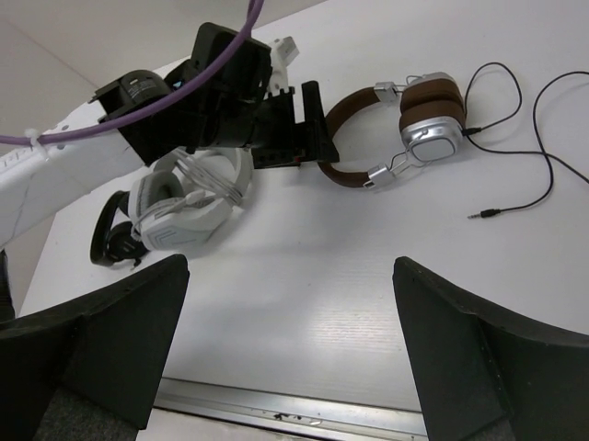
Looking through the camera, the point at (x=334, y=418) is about 41 centimetres away.
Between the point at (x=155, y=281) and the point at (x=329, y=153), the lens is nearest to the point at (x=155, y=281).
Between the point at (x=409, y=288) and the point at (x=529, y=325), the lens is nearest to the point at (x=529, y=325).
